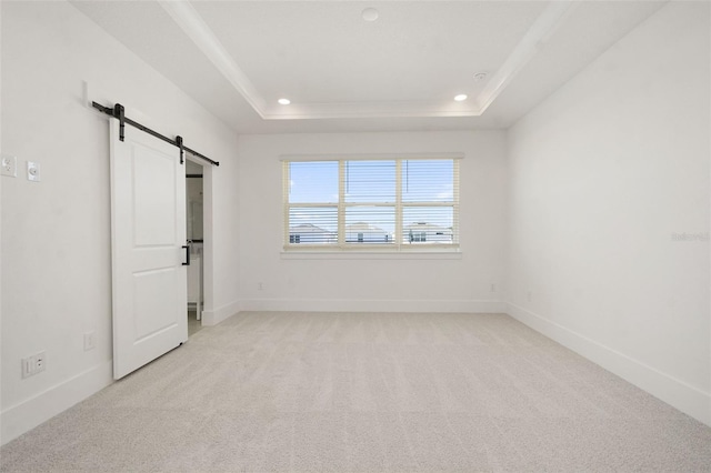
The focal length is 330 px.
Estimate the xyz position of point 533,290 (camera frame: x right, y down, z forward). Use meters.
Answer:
(2.20, 0.66, 4.01)

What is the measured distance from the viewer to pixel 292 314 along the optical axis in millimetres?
4715

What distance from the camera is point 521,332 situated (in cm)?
381

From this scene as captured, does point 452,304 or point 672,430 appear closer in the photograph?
point 672,430

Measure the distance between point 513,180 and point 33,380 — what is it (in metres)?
5.18

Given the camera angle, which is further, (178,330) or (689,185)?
(178,330)

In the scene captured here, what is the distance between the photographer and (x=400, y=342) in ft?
11.3

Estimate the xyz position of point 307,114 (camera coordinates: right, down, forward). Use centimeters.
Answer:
(-64, -160, 429)

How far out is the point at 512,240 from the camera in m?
4.59

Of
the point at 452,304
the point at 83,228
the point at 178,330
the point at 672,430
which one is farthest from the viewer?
the point at 452,304

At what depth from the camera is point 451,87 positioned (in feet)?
12.3

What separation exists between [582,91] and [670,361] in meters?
2.37

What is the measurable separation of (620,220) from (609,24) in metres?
1.47

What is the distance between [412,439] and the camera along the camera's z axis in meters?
1.77

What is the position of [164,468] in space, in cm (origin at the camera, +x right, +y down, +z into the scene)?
(-91, 110, 155)

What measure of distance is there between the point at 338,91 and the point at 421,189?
6.34ft

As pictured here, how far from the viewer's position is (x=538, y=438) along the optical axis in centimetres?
178

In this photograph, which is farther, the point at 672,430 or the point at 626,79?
the point at 626,79

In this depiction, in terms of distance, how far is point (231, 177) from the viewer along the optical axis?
4.77 meters

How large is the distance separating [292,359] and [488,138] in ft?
13.3

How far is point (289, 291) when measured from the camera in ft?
16.3

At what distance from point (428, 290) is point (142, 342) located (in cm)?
358

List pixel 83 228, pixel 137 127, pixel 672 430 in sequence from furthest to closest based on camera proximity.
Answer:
1. pixel 137 127
2. pixel 83 228
3. pixel 672 430
